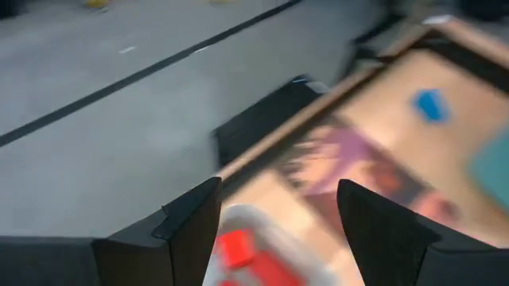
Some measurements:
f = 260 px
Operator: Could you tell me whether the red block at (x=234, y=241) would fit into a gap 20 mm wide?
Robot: no
